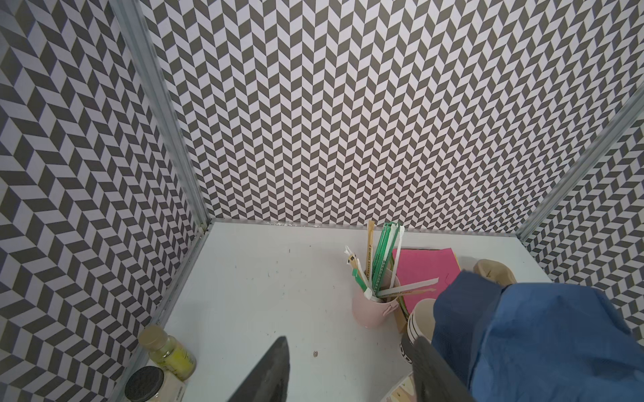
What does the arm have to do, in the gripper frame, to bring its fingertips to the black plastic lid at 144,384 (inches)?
11.4 to the left, 10.6 down and 5.1 forward
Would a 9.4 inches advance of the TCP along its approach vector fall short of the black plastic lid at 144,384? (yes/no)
no
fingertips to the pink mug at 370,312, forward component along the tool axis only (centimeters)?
29.2
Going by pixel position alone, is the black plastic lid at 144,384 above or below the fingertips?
below
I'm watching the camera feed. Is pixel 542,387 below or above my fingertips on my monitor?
below
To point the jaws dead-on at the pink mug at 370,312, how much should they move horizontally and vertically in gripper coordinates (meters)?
0.066 to the right and 0.313 down
